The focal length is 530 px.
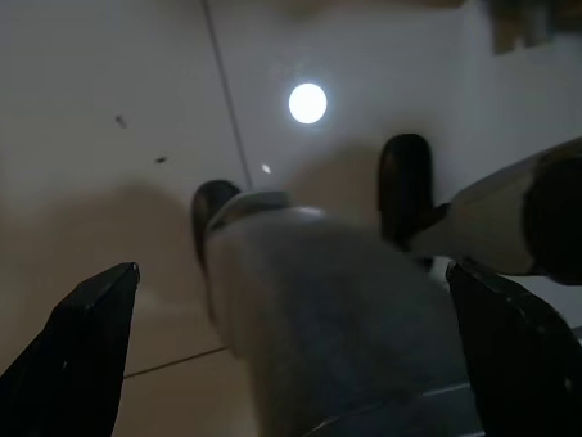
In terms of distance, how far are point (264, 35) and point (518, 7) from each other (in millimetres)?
309

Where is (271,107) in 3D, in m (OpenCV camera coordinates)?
(-0.022, -0.128, 0.602)

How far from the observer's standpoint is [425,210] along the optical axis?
0.623m

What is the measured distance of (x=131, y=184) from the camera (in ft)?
1.887

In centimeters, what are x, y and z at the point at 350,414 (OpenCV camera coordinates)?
(1.3, 4.3, 11.4)

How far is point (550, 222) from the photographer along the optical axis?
0.341 meters

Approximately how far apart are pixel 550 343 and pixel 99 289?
0.245 ft

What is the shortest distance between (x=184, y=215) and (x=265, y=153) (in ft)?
0.386

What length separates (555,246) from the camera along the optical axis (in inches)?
13.32

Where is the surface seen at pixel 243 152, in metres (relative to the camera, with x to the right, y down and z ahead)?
(-0.055, -0.076, 0.602)

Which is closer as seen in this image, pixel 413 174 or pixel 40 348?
pixel 40 348

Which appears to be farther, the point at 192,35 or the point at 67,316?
the point at 192,35

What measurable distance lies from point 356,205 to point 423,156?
97mm

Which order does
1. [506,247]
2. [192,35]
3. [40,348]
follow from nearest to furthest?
[40,348] → [506,247] → [192,35]

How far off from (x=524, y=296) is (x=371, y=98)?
1.855 ft

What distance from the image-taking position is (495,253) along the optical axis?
40.8cm

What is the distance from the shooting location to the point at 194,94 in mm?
578

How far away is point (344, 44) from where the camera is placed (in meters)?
0.613

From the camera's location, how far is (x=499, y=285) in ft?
0.314

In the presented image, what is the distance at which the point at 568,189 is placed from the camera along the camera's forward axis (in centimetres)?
32.5

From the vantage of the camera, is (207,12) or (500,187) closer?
(500,187)

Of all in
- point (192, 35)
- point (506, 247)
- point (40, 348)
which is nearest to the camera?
point (40, 348)

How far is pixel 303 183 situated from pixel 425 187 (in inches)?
5.69
